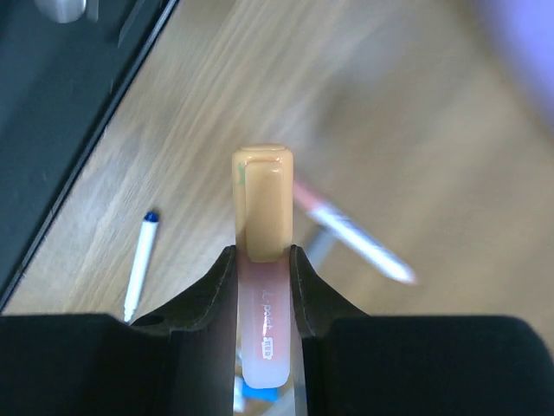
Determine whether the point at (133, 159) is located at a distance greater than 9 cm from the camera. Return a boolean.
True

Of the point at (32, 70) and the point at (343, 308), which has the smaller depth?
The point at (343, 308) is nearer the lens.

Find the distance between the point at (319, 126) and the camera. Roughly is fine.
Approximately 23 cm.

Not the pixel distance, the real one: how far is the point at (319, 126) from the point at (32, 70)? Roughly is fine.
My estimate is 18 cm.

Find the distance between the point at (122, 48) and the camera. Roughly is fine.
About 20 cm from the camera.

